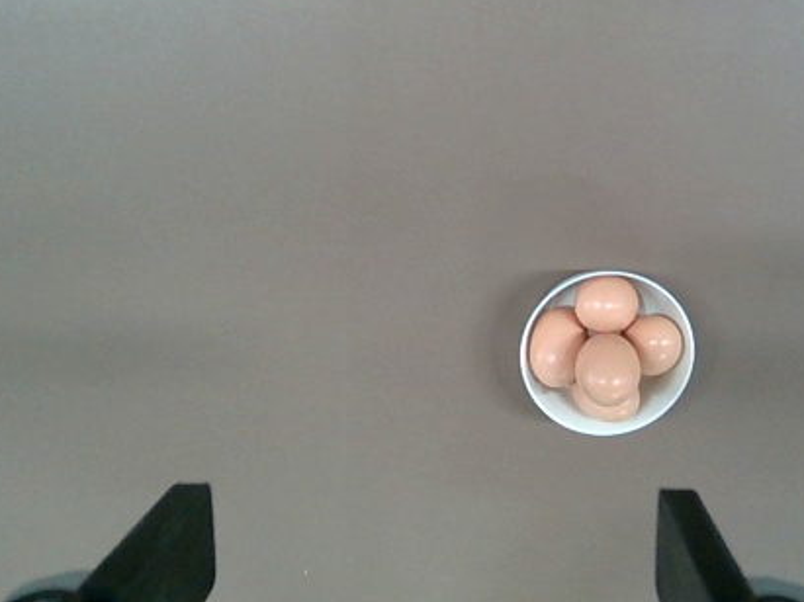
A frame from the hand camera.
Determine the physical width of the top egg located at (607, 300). About 4.2 cm.
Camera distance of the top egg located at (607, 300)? About 49.9 cm.
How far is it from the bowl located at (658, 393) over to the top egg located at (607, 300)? About 8.8 cm.
